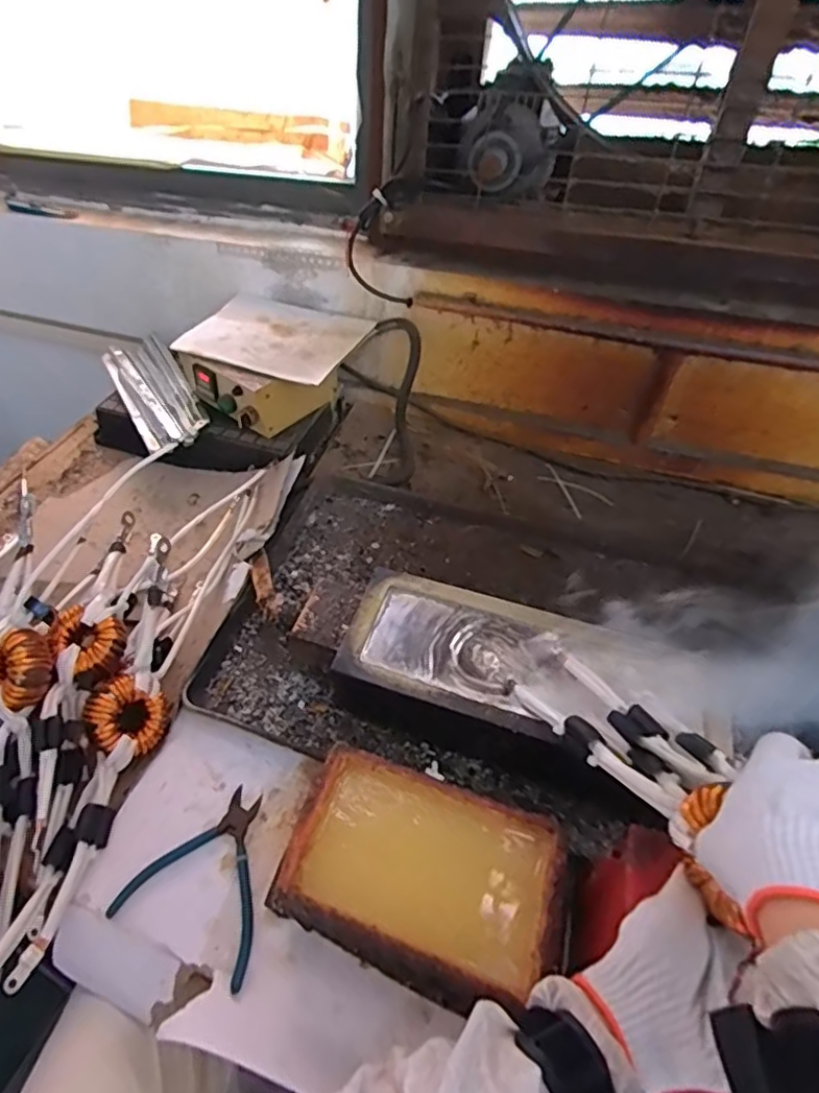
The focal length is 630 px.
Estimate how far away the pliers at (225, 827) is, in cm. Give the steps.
Opposite edges: (240, 787), (231, 994)
True span parallel to the image plane ≈ 17.9 cm
Span in pixels = √((240 - 231)² + (994 - 787)²) = 207 px
Depth = focal length · true span / span in pixels = 630 · 17.9 / 207 = 54.5 cm
